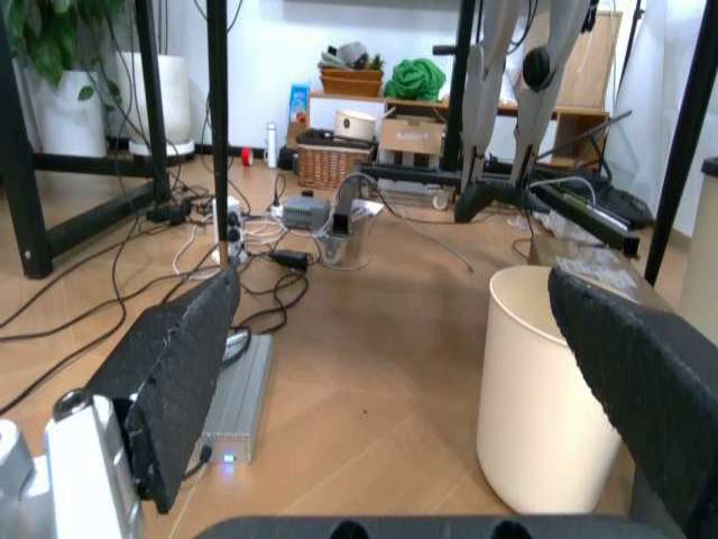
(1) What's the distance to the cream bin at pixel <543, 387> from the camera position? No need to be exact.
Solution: The cream bin at pixel <543, 387> sits about 0.5 m away.
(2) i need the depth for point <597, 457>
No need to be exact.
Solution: I'd estimate 0.5 m.
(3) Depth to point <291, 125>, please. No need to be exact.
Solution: It's about 2.3 m away.
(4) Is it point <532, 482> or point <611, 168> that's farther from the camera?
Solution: That would be point <611, 168>.
